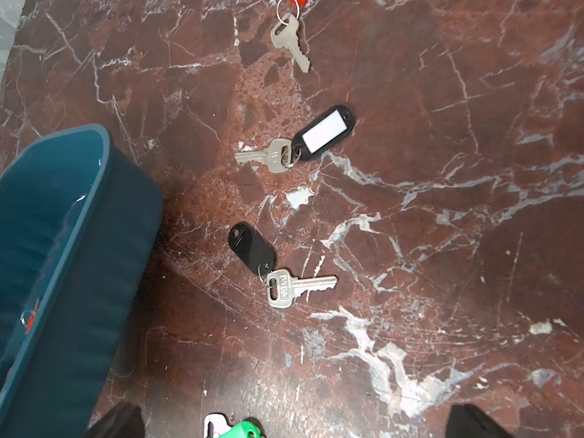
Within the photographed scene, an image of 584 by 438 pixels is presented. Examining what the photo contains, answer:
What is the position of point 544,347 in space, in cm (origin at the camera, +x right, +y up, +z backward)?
(12.8, -6.1, -16.0)

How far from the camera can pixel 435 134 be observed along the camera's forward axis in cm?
20.0

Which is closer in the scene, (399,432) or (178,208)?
(399,432)

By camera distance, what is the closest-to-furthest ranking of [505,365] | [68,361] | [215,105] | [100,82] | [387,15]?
[505,365]
[68,361]
[387,15]
[215,105]
[100,82]

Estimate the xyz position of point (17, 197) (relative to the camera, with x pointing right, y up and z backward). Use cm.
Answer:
(-25.1, 1.8, -29.7)

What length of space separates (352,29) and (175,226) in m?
0.204

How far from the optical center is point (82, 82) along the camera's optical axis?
392mm

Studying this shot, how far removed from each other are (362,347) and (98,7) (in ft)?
1.529

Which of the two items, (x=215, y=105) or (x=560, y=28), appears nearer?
(x=560, y=28)

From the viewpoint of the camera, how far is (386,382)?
18.9cm

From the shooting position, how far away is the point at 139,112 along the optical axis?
0.334m

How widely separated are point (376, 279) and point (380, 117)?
0.100m

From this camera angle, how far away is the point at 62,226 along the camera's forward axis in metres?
0.327

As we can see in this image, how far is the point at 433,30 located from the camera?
0.211 meters

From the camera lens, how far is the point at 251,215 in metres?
0.252

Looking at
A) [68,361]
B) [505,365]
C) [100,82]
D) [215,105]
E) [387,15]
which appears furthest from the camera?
[100,82]

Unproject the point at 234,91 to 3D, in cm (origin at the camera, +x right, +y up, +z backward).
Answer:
(-4.9, 10.1, -28.1)

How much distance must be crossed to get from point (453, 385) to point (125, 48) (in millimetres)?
421

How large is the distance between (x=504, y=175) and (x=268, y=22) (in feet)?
0.695

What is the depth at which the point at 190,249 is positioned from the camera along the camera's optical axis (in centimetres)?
27.4

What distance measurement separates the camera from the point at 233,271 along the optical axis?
251 millimetres

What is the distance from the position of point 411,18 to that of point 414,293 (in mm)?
169

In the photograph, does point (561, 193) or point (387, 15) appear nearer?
point (561, 193)
